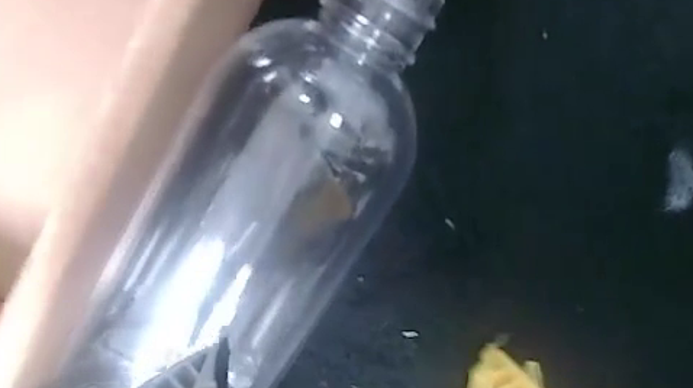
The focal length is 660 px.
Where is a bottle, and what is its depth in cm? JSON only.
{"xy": [295, 155], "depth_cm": 13.4}
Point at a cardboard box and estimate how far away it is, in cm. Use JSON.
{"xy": [39, 61], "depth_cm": 15.3}
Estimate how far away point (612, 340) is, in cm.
15.5
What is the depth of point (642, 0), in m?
0.135
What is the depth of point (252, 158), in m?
0.135
